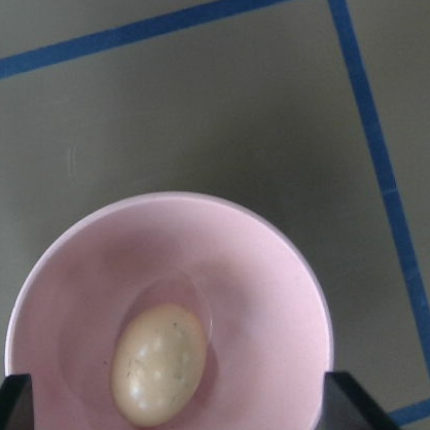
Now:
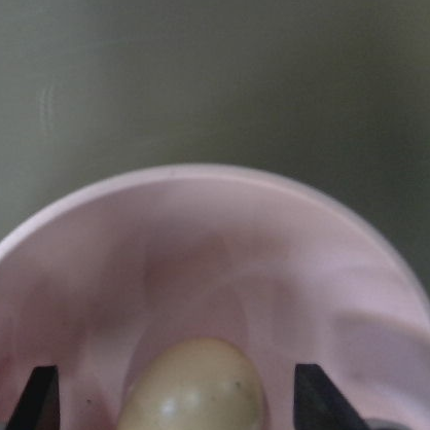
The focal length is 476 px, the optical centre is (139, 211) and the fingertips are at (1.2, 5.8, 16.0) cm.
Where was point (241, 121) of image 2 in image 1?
[201, 165]
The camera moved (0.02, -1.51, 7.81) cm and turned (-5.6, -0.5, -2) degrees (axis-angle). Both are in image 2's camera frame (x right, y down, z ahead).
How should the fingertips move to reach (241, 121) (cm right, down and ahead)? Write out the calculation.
Match in image 1: (201, 165)
Lens distortion: small
Without the rotation = (201, 165) rotated by (5.6, 0.5, 2) degrees = (209, 120)
Parallax in x = 209 - 241 = -32 px
Pixels from centre = 209 - 139 = 70 px
Depth = (focal length × move right - pixels from centre × move ahead) / parallax = (476 × 0.02 - 70 × 7.81) / (-32) = (9.52 - 546.7) / (-32) = -537.18 / (-32) = 16.8 cm
Right of the camera = (x - centre x) × depth / focal length = (241 - 139) × 16.8 / 476 = 3.6 cm
Down from the camera = (y - centre y) × depth / focal length = (121 - 211) × 16.8 / 476 = -3.2 cm
Offset = (right, down, depth) - fingertips = (3.6, -3.2, 16.8) - (1.2, 5.8, 16.0) = (2.4, -9.0, 0.8) cm
Between the fingers? no
